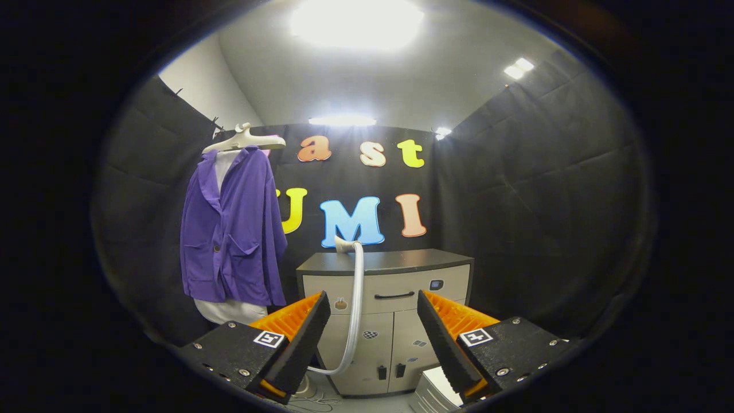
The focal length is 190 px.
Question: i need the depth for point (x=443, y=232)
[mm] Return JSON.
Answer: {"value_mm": 1063}

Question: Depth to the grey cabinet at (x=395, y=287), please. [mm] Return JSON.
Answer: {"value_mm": 486}

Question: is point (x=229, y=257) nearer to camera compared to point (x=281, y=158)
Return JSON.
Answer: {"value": true}

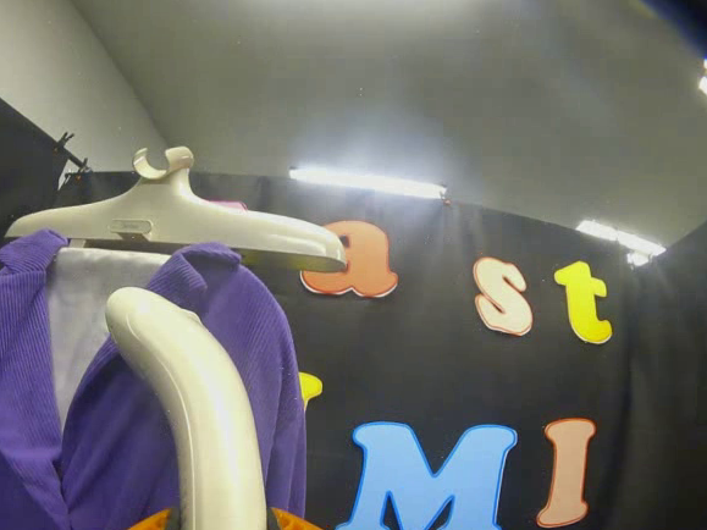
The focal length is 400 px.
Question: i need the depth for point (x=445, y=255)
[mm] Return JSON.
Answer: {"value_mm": 1048}

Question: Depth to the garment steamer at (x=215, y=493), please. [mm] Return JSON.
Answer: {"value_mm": 98}

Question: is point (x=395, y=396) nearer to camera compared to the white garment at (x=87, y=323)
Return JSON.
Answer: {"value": false}

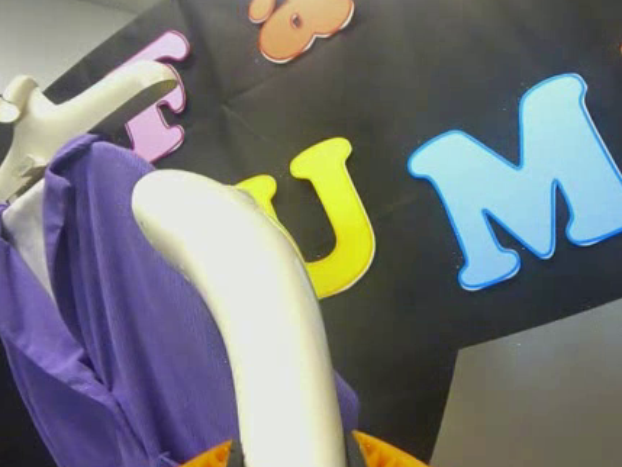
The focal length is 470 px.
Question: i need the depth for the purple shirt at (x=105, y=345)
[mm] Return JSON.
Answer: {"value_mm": 396}

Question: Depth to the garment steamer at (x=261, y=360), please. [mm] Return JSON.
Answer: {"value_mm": 129}

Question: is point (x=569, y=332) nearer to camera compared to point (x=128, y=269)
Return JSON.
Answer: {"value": false}

